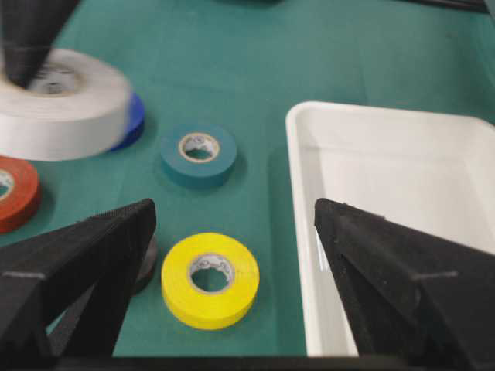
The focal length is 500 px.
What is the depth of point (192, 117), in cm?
51.1
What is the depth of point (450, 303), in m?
0.08
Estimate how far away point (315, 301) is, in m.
0.35
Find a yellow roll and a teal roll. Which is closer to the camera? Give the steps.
Yellow roll: pixel (202, 309), depth ≈ 36.1 cm
Teal roll: pixel (198, 152), depth ≈ 47.8 cm
Comparison: 36.1 < 47.8
Answer: yellow roll
